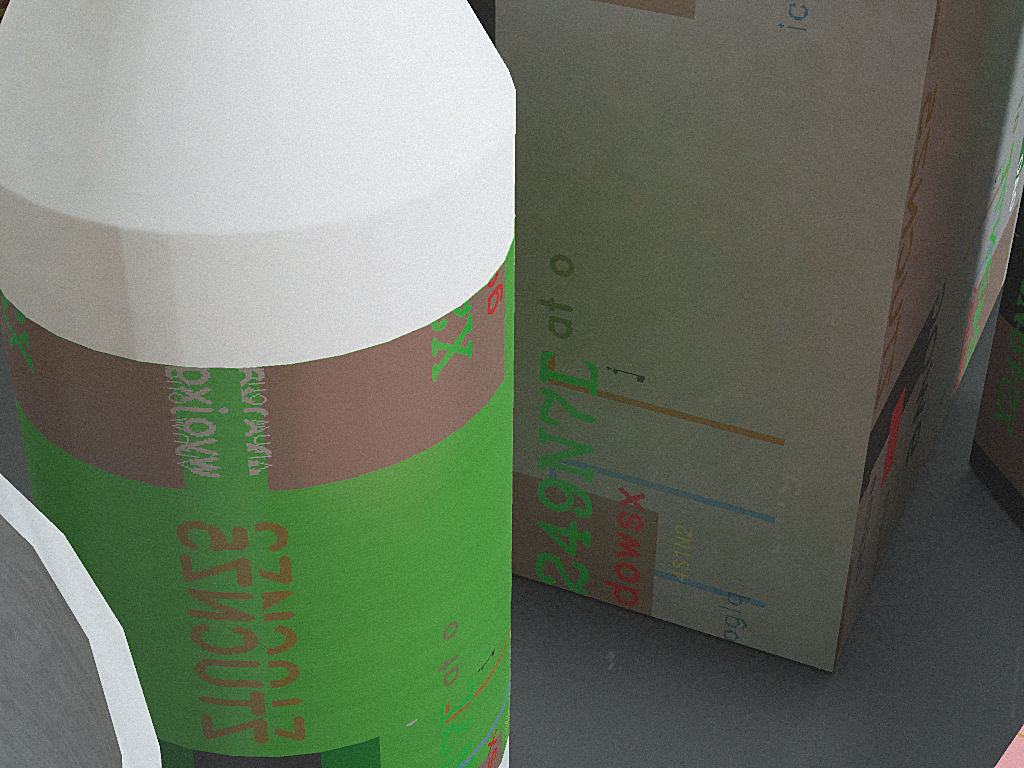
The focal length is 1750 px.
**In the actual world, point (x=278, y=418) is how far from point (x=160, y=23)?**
0.043 metres

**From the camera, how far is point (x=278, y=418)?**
0.185 metres

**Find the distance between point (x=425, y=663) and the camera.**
0.215 metres

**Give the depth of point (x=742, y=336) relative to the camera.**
0.254 metres

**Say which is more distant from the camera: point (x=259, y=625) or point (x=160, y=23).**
point (x=259, y=625)

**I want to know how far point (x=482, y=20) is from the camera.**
0.395 metres

